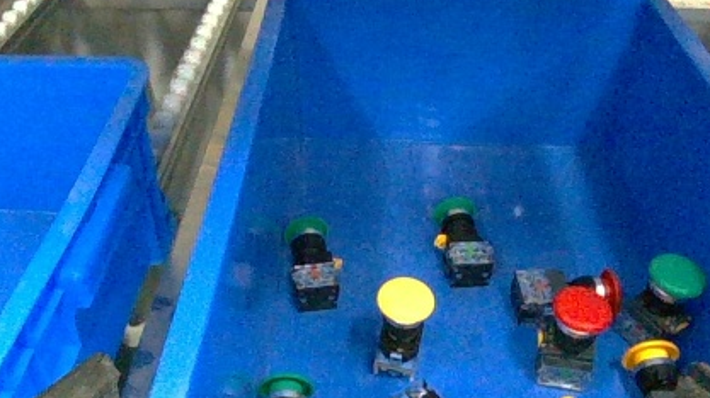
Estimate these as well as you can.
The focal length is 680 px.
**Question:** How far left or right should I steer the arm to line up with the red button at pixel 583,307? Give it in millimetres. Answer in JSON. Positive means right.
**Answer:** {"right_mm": 166}

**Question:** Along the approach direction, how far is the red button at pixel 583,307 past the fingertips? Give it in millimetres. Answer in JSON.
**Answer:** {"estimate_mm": 294}

